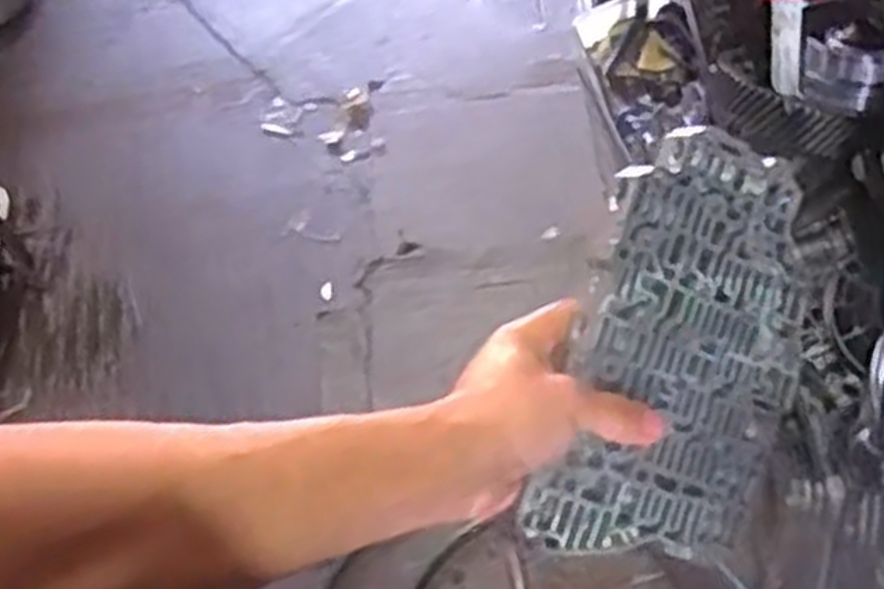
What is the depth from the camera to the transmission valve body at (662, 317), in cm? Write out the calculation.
Opposite edges: (725, 132), (591, 556)
Physical span parallel to the image plane ≈ 24.9 cm
Span in the image = √((725 − 591)² + (556 − 132)²) = 445 px
Focal length ≈ 1120 px
Distance = focal length × physical span ÷ span in the image = 1120 × 24.9 ÷ 445 = 62.7 cm
